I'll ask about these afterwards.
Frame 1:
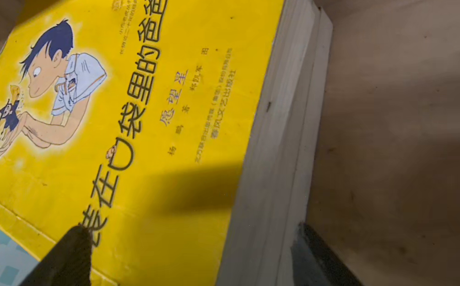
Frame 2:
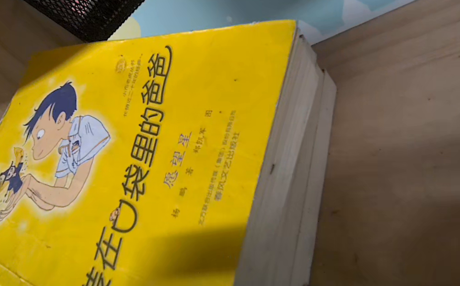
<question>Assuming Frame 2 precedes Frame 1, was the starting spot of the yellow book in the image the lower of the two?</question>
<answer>yes</answer>
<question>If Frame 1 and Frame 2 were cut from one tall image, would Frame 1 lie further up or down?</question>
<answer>down</answer>
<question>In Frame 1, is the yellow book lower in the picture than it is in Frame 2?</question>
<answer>no</answer>
